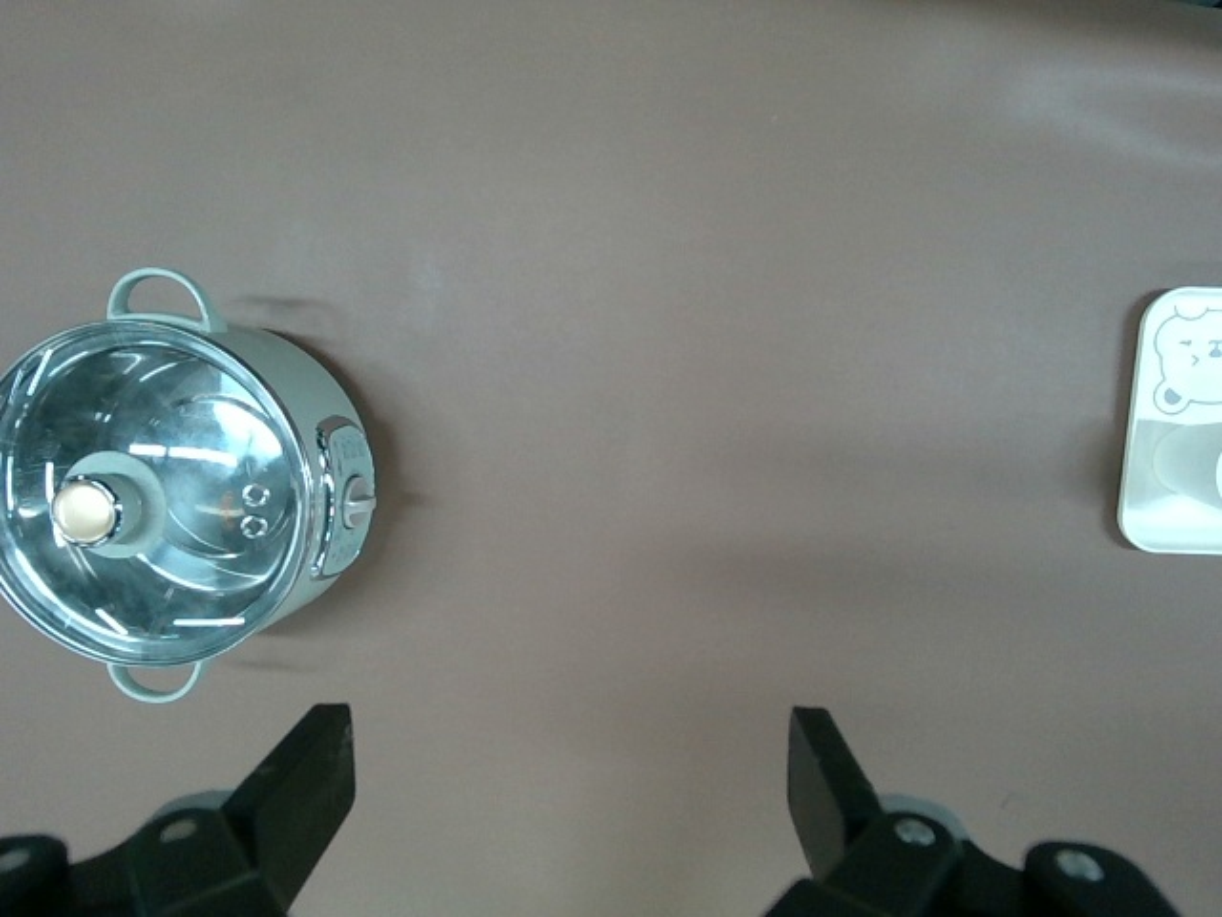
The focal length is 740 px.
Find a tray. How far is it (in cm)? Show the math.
Location: (1169, 430)
Opposite edges: (1169, 291), (1169, 553)
Apparent size = 553 - 291 = 262 px
True size ≈ 21.9 cm
Distance from the camera = focal length · true size / apparent size = 740 · 21.9 / 262 = 61.9 cm
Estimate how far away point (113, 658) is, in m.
0.524
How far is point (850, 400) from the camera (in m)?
0.623
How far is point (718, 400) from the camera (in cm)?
62.5
